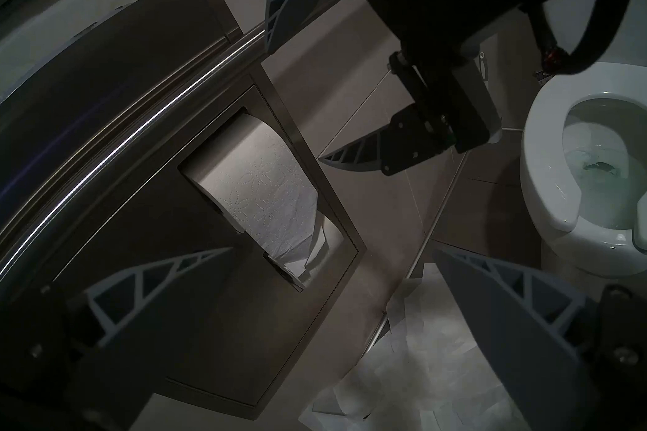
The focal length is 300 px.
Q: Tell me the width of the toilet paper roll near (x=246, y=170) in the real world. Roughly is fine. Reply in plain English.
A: The toilet paper roll near (x=246, y=170) measures 5 in across.
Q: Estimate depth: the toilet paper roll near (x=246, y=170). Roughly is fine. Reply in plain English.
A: The z-distance from the camera to the toilet paper roll near (x=246, y=170) is 15 in.
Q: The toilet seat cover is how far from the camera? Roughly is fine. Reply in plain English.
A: The camera sees the toilet seat cover at a depth of 22 in.
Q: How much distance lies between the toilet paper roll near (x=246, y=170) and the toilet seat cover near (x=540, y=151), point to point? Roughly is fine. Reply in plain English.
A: In the real scene, the toilet paper roll near (x=246, y=170) and the toilet seat cover near (x=540, y=151) are separated by 21 in, point to point.
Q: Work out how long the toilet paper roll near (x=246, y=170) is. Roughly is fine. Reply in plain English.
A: The longest visible dimension of the toilet paper roll near (x=246, y=170) is 9 in.
